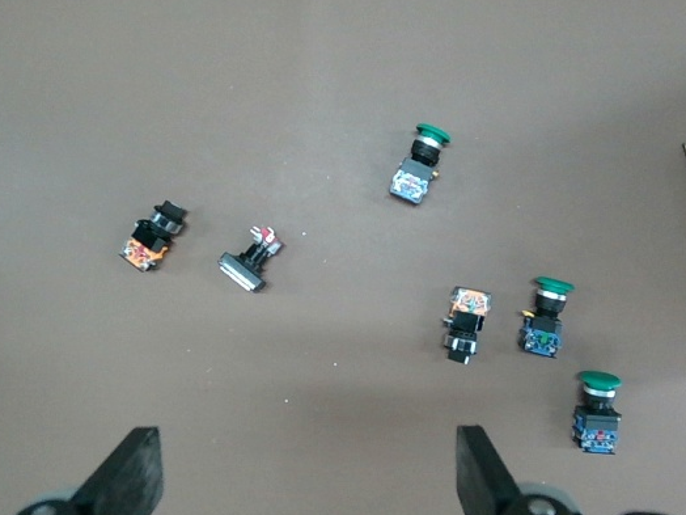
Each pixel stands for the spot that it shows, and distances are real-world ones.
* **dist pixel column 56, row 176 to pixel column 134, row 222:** 10.4 cm
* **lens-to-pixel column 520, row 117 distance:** 53.9 cm
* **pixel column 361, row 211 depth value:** 54.9 cm
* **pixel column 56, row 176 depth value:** 56.7 cm
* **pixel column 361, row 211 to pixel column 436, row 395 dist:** 21.4 cm
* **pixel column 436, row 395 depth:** 54.6 cm
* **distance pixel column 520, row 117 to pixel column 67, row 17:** 51.4 cm
